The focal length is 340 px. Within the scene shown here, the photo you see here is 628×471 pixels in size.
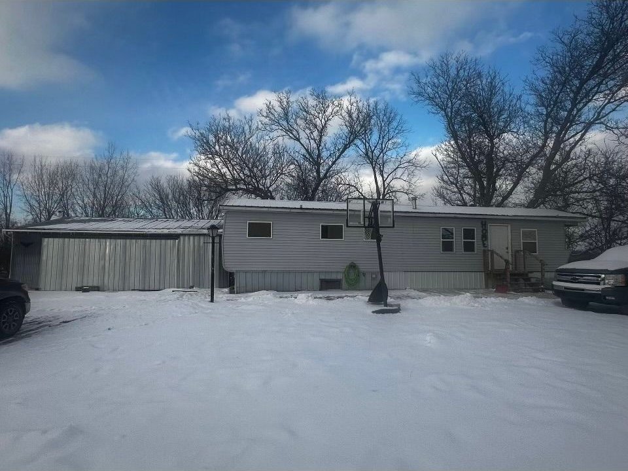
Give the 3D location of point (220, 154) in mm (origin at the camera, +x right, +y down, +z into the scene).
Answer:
(-6879, -6010, 24922)

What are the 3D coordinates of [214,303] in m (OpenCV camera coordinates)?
(-2.93, 1.99, 9.91)

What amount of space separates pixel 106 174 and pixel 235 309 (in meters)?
27.3

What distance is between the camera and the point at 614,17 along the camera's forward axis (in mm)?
16984

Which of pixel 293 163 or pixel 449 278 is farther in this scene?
pixel 293 163

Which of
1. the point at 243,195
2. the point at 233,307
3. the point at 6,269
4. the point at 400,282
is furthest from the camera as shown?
the point at 243,195

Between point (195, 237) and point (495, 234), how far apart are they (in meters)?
12.7

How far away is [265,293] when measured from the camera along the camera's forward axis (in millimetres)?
11742

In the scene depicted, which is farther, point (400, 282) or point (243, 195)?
point (243, 195)

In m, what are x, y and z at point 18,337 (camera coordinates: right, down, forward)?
(-5.45, 1.88, 6.23)

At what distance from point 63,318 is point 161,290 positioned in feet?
19.3

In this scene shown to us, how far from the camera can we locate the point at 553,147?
19.9 meters

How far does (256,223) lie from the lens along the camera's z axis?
12.8m

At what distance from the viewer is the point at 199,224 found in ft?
53.0

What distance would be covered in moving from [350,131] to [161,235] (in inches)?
725

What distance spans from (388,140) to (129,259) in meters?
21.2

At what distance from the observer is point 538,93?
20266mm

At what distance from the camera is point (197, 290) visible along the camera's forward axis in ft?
42.6

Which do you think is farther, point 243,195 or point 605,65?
point 243,195

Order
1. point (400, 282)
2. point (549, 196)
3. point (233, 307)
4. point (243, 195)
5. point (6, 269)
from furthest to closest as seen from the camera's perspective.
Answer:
1. point (243, 195)
2. point (549, 196)
3. point (6, 269)
4. point (400, 282)
5. point (233, 307)

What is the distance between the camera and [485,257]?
14000 mm

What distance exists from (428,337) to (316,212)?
795 cm

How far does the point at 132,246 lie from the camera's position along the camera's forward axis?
1407 cm
